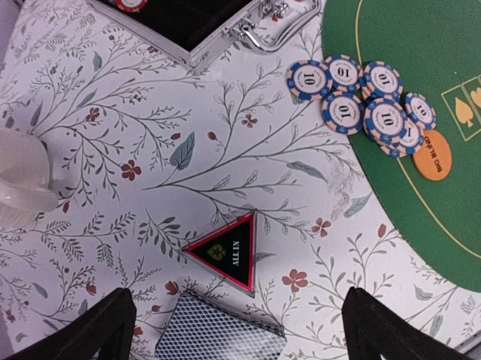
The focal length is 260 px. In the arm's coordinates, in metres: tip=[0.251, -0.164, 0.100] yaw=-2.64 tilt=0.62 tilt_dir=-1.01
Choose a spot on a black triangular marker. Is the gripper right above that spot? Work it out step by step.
Black triangular marker: pixel (225, 250)
Going straight down, the gripper lands at: (244, 266)
Offset right in the image ≈ -0.015 m
Offset up in the image ≈ 0.013 m
Image right, in the arm's axes = (cos(yaw), sin(yaw)) = (cos(-2.64), sin(-2.64)) = (-0.877, -0.481)
Image up, in the arm's axes = (-sin(yaw), cos(yaw)) = (0.481, -0.877)
Move = offset right × image right + offset up × image up = -0.015 × (-0.877, -0.481) + 0.013 × (0.481, -0.877) = (0.019, -0.004) m
New position = tip + move = (0.251, -0.164) + (0.019, -0.004) = (0.270, -0.168) m
Length of the move = √(0.019² + (-0.004)²) = 0.019 m
Lined up (within 0.02 m)? 0.019 < 0.02, so yes
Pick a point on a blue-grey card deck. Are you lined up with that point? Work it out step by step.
Blue-grey card deck: pixel (222, 334)
Going straight down, the gripper lands at: (244, 266)
Offset right in the image ≈ -0.016 m
Offset up in the image ≈ -0.050 m
Image right, in the arm's axes = (cos(yaw), sin(yaw)) = (cos(-2.64), sin(-2.64)) = (-0.877, -0.481)
Image up, in the arm's axes = (-sin(yaw), cos(yaw)) = (0.481, -0.877)
Move = offset right × image right + offset up × image up = -0.016 × (-0.877, -0.481) + (-0.050) × (0.481, -0.877) = (-0.010, 0.052) m
New position = tip + move = (0.251, -0.164) + (-0.010, 0.052) = (0.241, -0.112) m
Length of the move = √((-0.010)² + 0.052²) = 0.053 m
Lined up (within 0.02 m)? 0.053 ≥ 0.02, so no
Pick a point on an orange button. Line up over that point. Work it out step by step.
Orange button: pixel (432, 155)
Going straight down, the gripper lands at: (244, 266)
Offset right in the image ≈ 0.172 m
Offset up in the image ≈ 0.086 m
Image right, in the arm's axes = (cos(yaw), sin(yaw)) = (cos(-2.64), sin(-2.64)) = (-0.877, -0.481)
Image up, in the arm's axes = (-sin(yaw), cos(yaw)) = (0.481, -0.877)
Move = offset right × image right + offset up × image up = 0.172 × (-0.877, -0.481) + 0.086 × (0.481, -0.877) = (-0.109, -0.158) m
New position = tip + move = (0.251, -0.164) + (-0.109, -0.158) = (0.142, -0.322) m
Length of the move = √((-0.109)² + (-0.158)²) = 0.192 m
Lined up to begin with (within 0.02 m)? 0.192 ≥ 0.02, so no
